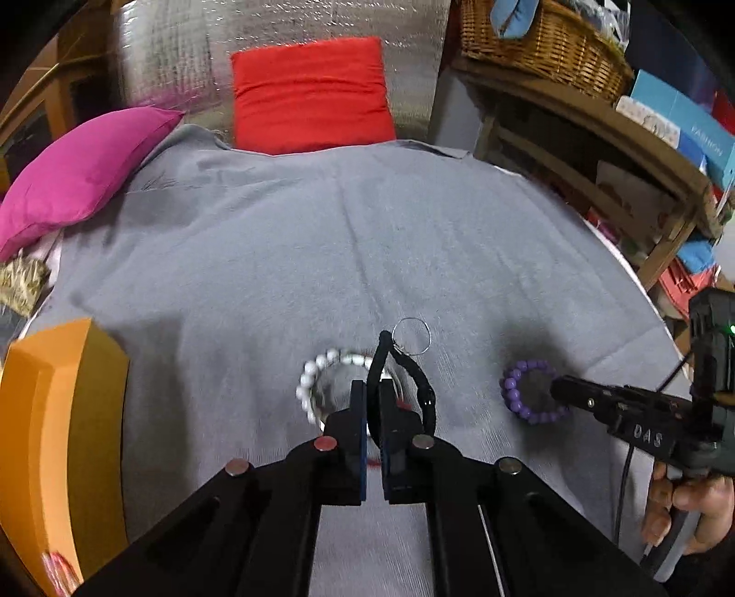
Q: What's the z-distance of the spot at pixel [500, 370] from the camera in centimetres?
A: 20.6 cm
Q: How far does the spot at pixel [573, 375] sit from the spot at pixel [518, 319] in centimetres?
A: 7.9 cm
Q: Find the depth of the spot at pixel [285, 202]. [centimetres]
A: 34.4 cm
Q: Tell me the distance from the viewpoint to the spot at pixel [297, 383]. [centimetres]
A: 19.4 cm
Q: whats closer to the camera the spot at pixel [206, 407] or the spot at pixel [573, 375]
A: the spot at pixel [206, 407]
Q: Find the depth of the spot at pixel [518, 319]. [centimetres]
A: 24.0 cm
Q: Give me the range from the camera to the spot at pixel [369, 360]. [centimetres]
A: 20.2 cm
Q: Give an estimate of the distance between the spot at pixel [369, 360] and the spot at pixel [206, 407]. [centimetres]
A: 12.8 cm
